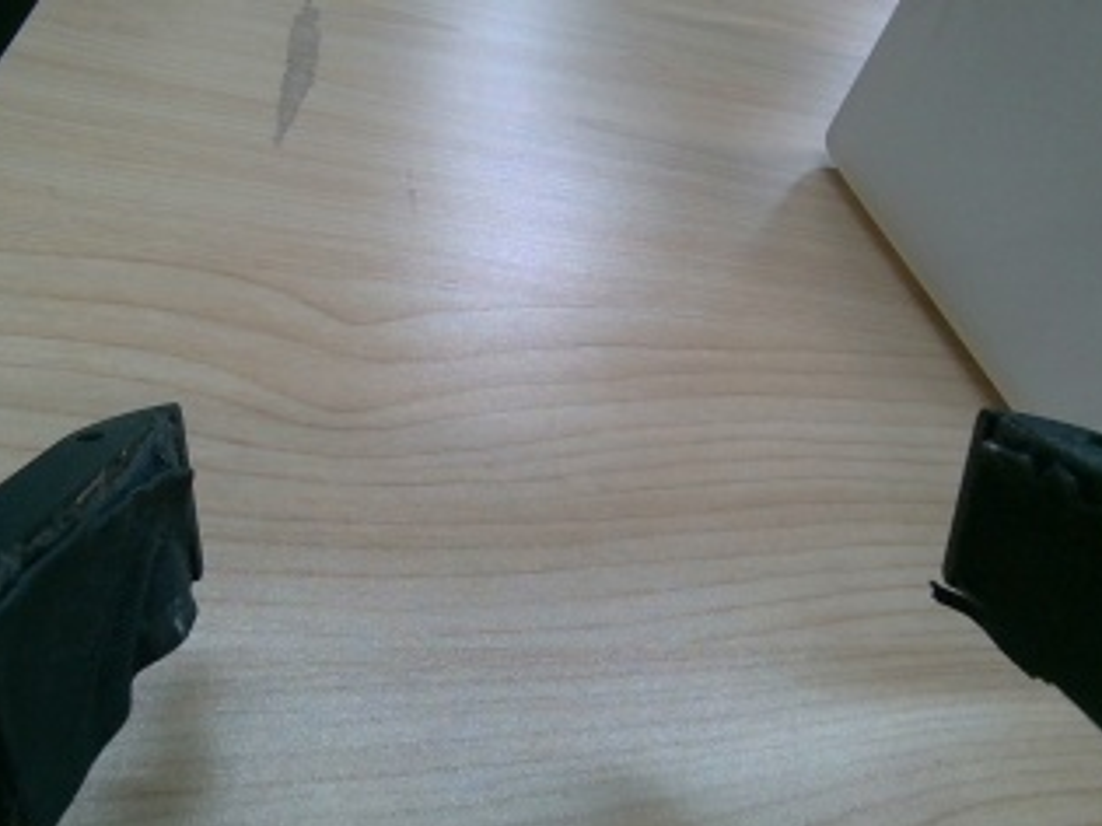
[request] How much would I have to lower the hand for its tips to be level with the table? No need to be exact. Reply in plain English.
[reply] I'd estimate 3 centimetres.
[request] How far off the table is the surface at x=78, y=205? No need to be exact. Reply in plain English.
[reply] It's 0 centimetres up.
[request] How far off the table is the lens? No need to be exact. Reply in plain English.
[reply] It's 11 centimetres up.
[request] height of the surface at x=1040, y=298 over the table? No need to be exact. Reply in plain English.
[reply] It's 3 centimetres up.
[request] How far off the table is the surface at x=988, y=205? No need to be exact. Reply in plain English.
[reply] It's 3 centimetres up.
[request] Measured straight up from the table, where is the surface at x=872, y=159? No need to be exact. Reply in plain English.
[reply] Its height is 2 centimetres.
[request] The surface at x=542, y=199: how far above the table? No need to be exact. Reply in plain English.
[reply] It's 0 centimetres up.
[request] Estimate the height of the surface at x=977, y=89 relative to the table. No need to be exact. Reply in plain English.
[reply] Its height is 5 centimetres.
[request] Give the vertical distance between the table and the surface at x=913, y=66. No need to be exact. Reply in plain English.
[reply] It's 5 centimetres up.
